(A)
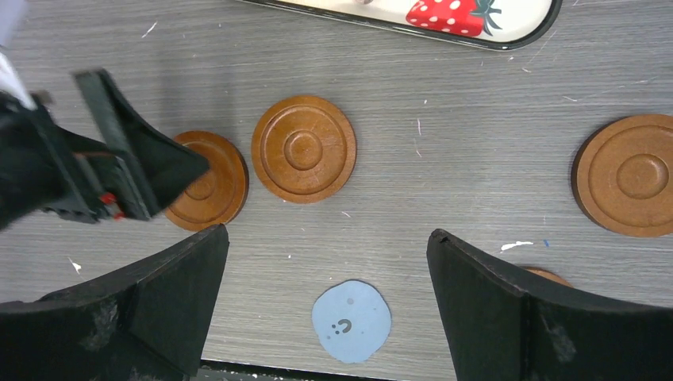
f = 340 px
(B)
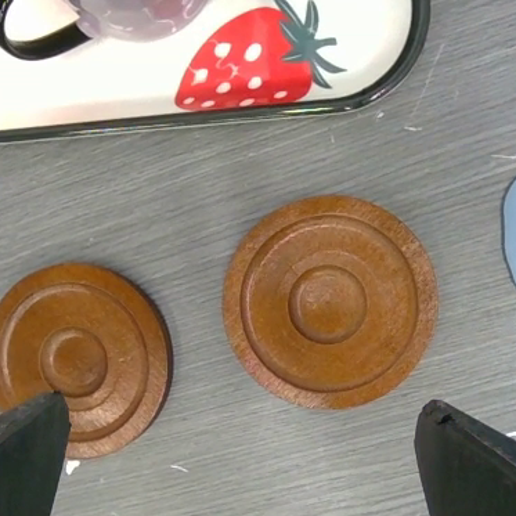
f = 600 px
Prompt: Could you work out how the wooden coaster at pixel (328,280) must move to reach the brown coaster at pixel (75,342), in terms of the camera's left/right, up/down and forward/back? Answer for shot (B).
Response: 13.8 cm to the left; 3.2 cm down; 2.6 cm forward

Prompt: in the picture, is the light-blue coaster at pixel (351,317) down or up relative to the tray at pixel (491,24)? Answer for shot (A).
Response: down

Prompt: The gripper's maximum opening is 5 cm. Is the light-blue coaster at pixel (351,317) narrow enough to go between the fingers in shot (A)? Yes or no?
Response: no

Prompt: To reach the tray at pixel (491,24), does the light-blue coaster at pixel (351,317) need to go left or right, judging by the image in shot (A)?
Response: right

